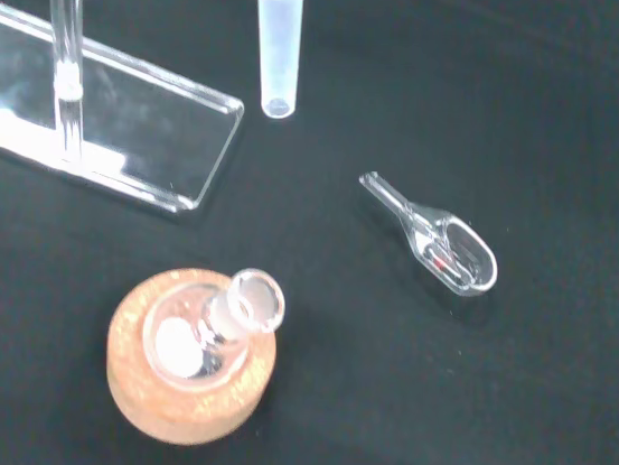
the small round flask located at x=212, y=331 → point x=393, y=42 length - 33 centimeters.
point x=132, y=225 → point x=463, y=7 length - 37 centimeters.
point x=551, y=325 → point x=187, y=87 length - 28 centimeters.
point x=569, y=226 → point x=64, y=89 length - 35 centimeters.
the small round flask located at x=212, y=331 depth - 31 centimeters.
